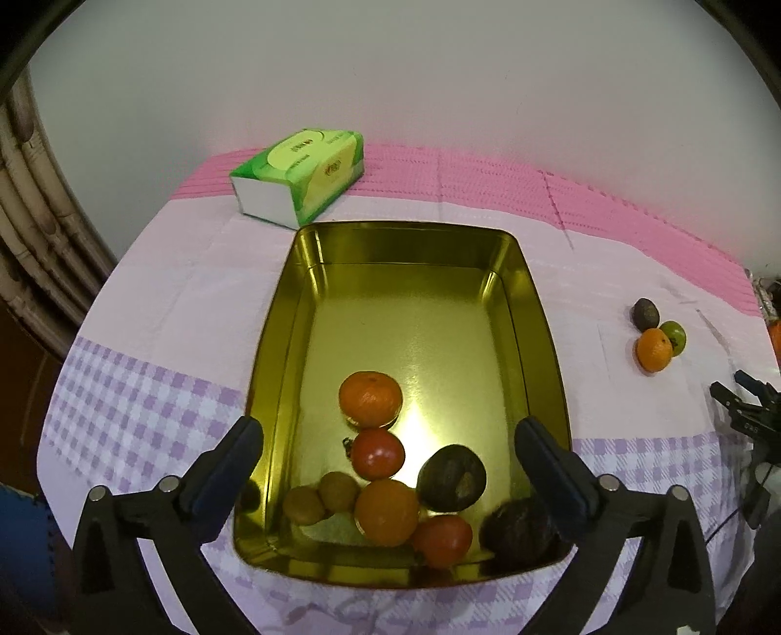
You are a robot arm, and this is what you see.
which one closer to camera, the orange at [370, 397] or the green tissue pack?
orange
how wide the orange at [370, 397] is in centimeters? Number only.
3.7
What's the z-distance of the tray from the camera in centimeters? Number only.
23.8
